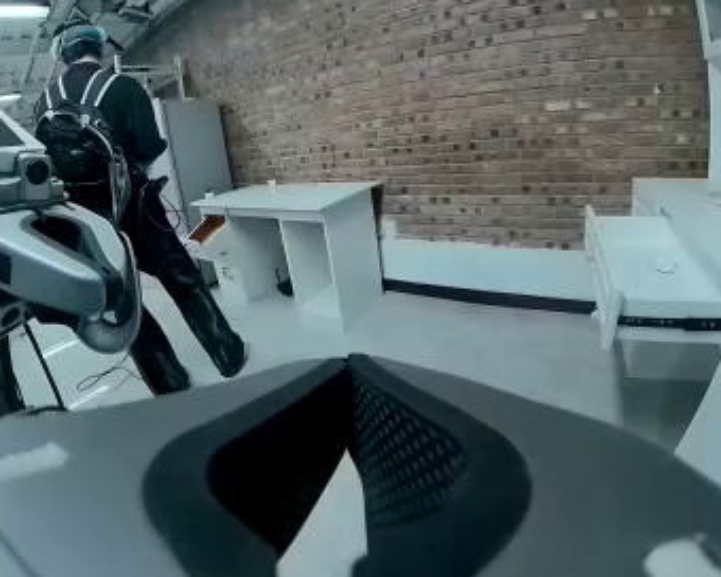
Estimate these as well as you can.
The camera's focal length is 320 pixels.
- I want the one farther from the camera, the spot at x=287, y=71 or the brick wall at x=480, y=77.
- The spot at x=287, y=71 is deeper.
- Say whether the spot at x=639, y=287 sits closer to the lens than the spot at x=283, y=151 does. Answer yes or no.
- Yes
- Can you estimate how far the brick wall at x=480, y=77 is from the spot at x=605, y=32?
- I'd say 0.65 metres.
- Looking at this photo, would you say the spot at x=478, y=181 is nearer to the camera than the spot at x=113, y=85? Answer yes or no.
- No
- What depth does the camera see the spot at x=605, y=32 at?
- About 0.93 metres from the camera.
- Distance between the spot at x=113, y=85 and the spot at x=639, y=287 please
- Looks like 1.74 metres.
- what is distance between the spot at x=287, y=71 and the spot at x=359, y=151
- 0.80 metres or so.
